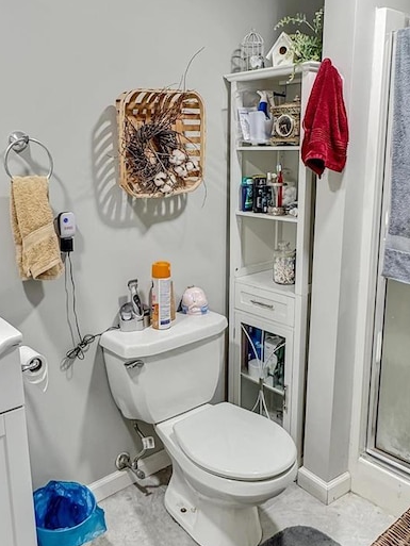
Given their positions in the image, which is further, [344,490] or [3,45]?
[344,490]

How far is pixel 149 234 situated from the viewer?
2.09 metres

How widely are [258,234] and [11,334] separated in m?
1.39

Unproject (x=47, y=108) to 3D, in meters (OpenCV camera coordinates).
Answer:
(-0.55, -0.58, 1.70)

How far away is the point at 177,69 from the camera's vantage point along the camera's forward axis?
6.63 ft

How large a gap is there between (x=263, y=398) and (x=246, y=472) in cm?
83

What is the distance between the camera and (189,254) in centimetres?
225

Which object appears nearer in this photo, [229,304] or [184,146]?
[184,146]

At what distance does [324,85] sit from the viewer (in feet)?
5.90

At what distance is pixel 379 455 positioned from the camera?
220 centimetres

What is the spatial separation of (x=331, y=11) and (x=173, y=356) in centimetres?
142

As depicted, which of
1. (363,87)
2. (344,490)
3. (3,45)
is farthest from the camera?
(344,490)

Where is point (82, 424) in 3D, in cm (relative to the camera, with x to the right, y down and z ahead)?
(-49, 60, 201)

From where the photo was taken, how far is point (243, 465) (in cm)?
173

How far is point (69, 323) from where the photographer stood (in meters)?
1.90

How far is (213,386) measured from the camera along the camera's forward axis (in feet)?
7.04

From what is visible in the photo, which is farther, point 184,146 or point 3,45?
point 184,146

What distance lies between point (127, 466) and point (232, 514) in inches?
21.7

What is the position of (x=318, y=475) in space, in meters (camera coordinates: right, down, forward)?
(0.47, 0.84, 2.20)

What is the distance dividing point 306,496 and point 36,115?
1.88 metres

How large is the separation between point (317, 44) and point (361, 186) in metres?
0.60

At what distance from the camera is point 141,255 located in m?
2.07

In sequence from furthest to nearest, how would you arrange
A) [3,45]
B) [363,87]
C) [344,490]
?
[344,490] → [363,87] → [3,45]
